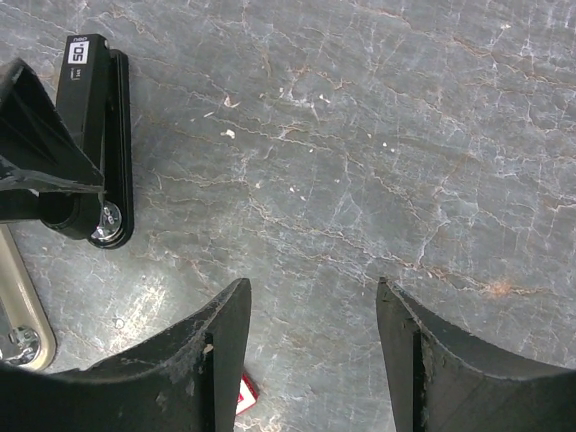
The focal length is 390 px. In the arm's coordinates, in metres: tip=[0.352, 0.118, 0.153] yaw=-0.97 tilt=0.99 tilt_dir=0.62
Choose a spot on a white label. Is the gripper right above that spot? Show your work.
White label: at (78, 50)
Spot straight below the gripper: (319, 286)
Offset right in the picture ≈ -0.165 m
Offset up in the picture ≈ 0.163 m
Picture right, in the arm's axes = (cos(yaw), sin(yaw)) = (cos(-0.97), sin(-0.97)) = (0.565, -0.825)
Picture up, in the arm's axes = (-sin(yaw), cos(yaw)) = (0.825, 0.565)
Move = offset right × picture right + offset up × picture up = -0.165 × (0.565, -0.825) + 0.163 × (0.825, 0.565) = (0.041, 0.228) m
New position = tip + move = (0.352, 0.118) + (0.041, 0.228) = (0.393, 0.346) m
Length of the move = √(0.041² + 0.228²) = 0.232 m
Lined up (within 0.02 m)? 0.232 ≥ 0.02, so no
